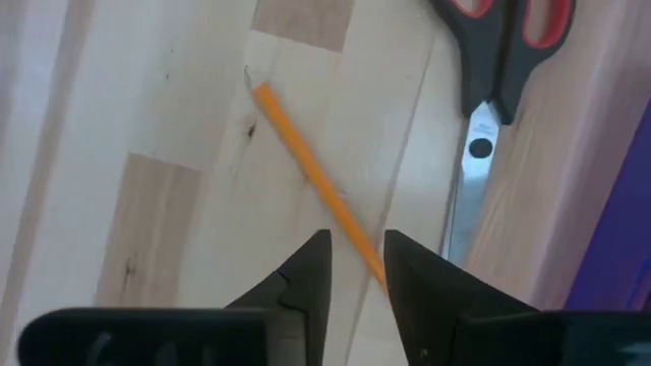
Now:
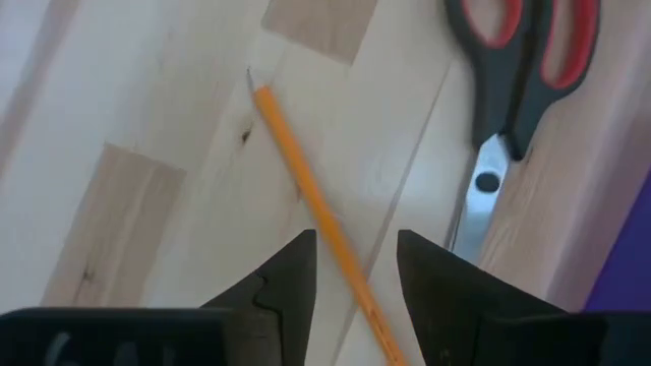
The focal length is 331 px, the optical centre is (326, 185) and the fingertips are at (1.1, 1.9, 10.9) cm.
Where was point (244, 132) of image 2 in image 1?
[249, 129]
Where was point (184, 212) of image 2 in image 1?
[205, 208]
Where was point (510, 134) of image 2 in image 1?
[498, 100]
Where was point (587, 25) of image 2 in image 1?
out of view
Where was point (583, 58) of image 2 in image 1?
[565, 14]
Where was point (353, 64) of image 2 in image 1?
[342, 53]
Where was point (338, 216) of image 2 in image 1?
[344, 195]
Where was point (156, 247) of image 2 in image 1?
[184, 242]
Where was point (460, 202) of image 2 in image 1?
[456, 172]
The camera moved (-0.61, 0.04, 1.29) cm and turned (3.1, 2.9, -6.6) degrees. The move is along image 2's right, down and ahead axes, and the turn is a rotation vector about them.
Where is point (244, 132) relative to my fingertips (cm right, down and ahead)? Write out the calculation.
In image 1: (249, 129)
Lens distortion: small
Corrected for the turn = (249, 129) rotated by (-3.1, -2.9, 6.6) degrees = (238, 137)
Parallax in x = 238 - 244 = -6 px, too small to triangulate
Depth ≈ 15.1 cm
Right of the camera = (x - centre x) * depth / focal length = (244 - 326) * 15.1 / 331 = -3.7 cm
Down from the camera = (y - centre y) * depth / focal length = (132 - 185) * 15.1 / 331 = -2.4 cm
Offset = (right, down, depth) - fingertips = (-3.7, -2.4, 15.1) - (1.1, 1.9, 10.9) = (-4.8, -4.3, 4.2) cm
Is that point where the fingertips would close? no
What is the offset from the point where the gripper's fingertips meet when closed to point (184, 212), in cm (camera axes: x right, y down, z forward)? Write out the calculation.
In image 1: (205, 208)
Lens distortion: small
Corrected for the turn = (205, 208) rotated by (-3.1, -2.9, 6.6) degrees = (182, 211)
Parallax in x = 182 - 184 = -2 px, too small to triangulate
Depth ≈ 14.9 cm
Right of the camera = (x - centre x) * depth / focal length = (184 - 326) * 14.9 / 331 = -6.4 cm
Down from the camera = (y - centre y) * depth / focal length = (212 - 185) * 14.9 / 331 = 1.2 cm
Offset = (right, down, depth) - fingertips = (-6.4, 1.2, 14.9) - (1.1, 1.9, 10.9) = (-7.5, -0.7, 4.0) cm
Is that point where the fingertips would close? no
